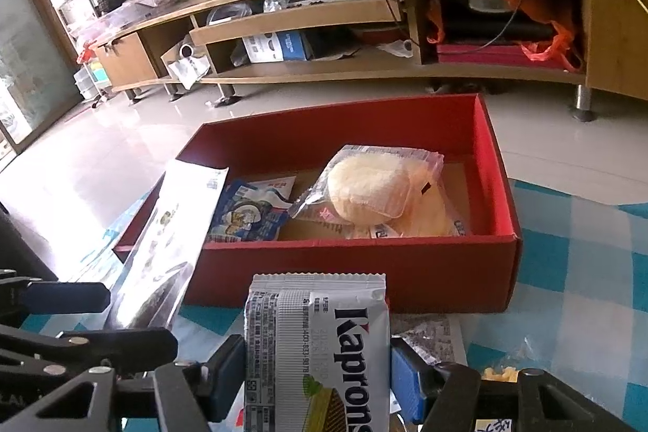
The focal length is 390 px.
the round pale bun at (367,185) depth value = 27 centimeters.
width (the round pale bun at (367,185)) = 6 centimeters.
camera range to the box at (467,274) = 22 centimeters.
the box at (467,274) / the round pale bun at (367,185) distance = 9 centimeters.
